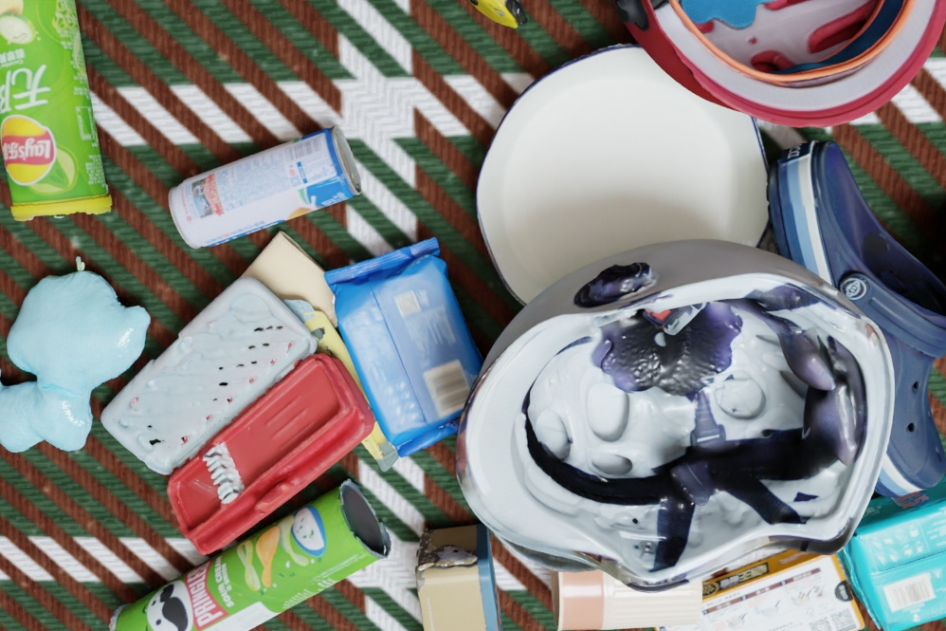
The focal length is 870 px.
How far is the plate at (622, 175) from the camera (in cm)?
62.8
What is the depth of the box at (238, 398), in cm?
68.1
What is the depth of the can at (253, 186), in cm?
64.5
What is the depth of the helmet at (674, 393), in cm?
56.5
